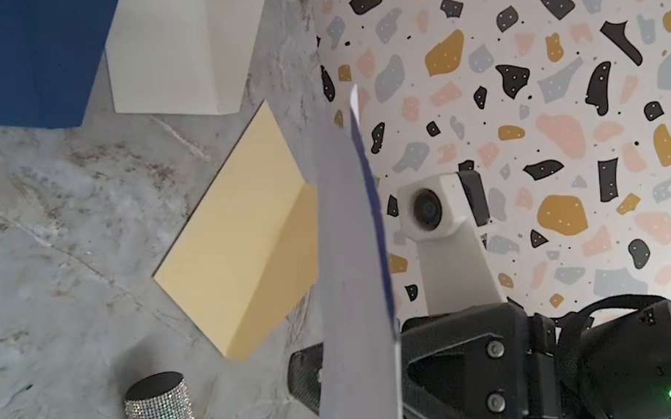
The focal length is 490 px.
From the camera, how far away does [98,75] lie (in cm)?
35.5

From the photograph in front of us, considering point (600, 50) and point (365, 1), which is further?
point (365, 1)

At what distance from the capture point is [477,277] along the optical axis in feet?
0.787

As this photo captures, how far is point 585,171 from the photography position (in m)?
0.598

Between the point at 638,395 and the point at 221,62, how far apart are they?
1.314ft

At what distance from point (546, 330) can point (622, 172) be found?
461mm

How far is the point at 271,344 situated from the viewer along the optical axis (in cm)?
52.3

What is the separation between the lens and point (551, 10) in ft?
1.866

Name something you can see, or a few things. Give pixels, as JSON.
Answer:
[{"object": "sheet", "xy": [358, 294]}]

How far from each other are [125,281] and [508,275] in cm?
49.6

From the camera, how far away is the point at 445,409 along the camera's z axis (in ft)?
0.599

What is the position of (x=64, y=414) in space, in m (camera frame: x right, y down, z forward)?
(-0.162, 0.119, 0.327)

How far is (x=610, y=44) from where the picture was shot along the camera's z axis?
55.3 centimetres

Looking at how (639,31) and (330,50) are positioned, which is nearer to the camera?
(639,31)

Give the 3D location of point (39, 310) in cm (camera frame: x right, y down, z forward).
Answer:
(-17.0, 5.6, 31.6)

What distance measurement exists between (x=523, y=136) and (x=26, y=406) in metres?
0.556

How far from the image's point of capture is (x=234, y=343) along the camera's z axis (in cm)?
46.8

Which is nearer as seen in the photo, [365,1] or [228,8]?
[228,8]
